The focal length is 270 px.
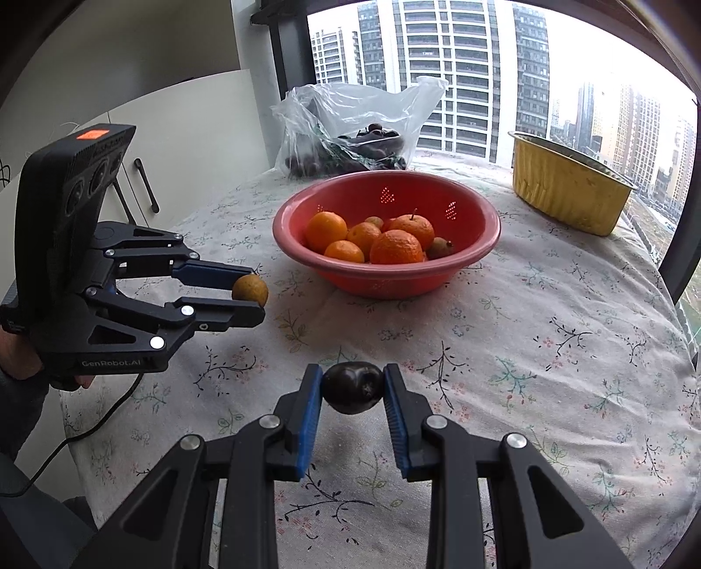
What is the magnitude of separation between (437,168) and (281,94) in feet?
1.58

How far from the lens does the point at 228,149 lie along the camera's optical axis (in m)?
0.54

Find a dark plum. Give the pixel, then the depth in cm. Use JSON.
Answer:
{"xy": [352, 388], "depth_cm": 10.6}

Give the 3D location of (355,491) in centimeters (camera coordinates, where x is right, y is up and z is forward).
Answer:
(0.2, -9.9, 11.7)

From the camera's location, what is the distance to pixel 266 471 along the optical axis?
0.200ft

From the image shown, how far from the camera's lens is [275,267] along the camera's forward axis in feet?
0.88

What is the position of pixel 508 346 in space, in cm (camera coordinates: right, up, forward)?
(11.4, -3.1, 17.1)

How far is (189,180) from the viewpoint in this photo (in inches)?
18.87

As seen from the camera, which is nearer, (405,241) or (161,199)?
(405,241)

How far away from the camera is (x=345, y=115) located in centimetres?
42.1

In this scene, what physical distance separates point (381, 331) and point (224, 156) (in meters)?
0.61

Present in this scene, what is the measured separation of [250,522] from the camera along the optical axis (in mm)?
41

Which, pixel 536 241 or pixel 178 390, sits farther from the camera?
pixel 536 241

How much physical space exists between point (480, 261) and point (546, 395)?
0.15 m

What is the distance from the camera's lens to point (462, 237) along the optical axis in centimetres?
23.6

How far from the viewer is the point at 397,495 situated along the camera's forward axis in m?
0.11

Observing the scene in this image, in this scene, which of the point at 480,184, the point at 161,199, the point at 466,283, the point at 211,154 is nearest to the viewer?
the point at 466,283

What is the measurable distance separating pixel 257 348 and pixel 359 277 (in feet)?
0.32
